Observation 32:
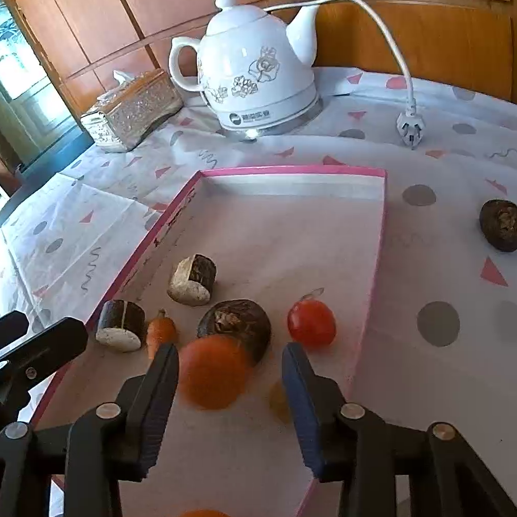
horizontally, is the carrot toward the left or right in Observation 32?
left
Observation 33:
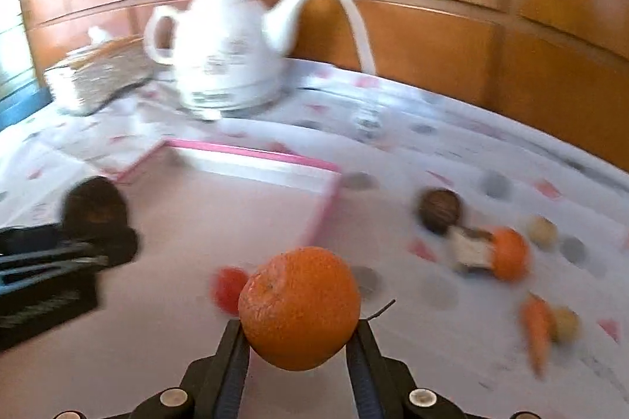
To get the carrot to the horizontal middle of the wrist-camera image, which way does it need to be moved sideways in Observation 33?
left
